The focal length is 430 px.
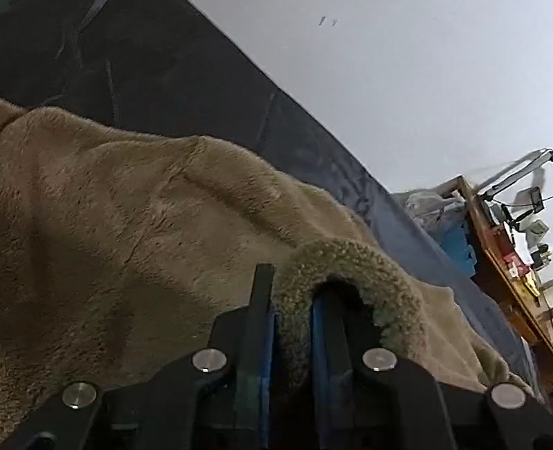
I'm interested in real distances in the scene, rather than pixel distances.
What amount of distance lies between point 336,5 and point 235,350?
4.909 feet

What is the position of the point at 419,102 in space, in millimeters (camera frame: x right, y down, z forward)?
(555, -462, 1550)

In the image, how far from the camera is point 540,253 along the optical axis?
190.9 cm

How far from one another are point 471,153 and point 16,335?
1810 millimetres

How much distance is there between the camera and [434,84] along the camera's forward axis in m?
1.492

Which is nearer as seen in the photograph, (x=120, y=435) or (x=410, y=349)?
(x=120, y=435)

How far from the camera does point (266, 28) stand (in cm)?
142.9

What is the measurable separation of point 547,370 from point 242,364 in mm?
2658

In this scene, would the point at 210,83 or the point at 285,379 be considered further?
the point at 210,83

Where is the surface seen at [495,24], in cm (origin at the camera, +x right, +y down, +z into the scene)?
(80.4, -70.8, 129.6)

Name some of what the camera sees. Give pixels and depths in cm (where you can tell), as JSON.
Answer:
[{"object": "dark bedspread", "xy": [37, 0], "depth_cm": 22.0}, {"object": "brown fleece garment", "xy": [23, 221]}]

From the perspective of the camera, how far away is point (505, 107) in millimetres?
1503

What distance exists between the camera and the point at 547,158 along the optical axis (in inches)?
62.85

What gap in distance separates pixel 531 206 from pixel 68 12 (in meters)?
2.018

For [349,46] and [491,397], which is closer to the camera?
[491,397]

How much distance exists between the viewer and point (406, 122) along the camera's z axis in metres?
1.610

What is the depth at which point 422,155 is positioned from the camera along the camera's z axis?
1.696 meters

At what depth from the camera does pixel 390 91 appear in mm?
1536
